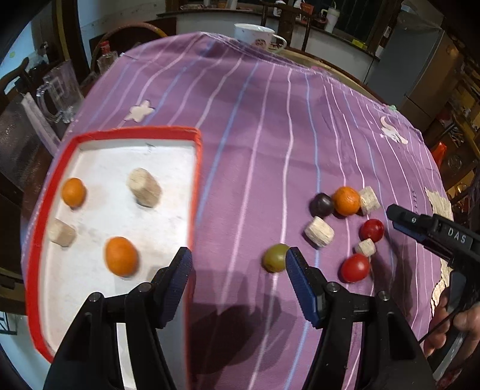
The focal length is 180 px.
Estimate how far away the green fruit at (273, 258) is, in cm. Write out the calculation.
Physical span ≈ 2.8 cm
Edges: (271, 273), (277, 243)
Apparent span = √((277 - 271)² + (273 - 243)²) = 31 px
Depth = focal length · physical span / apparent span = 180 · 2.8 / 31 = 16.3 cm
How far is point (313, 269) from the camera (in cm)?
8.9
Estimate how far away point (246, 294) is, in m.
0.15
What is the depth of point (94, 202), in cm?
16.9
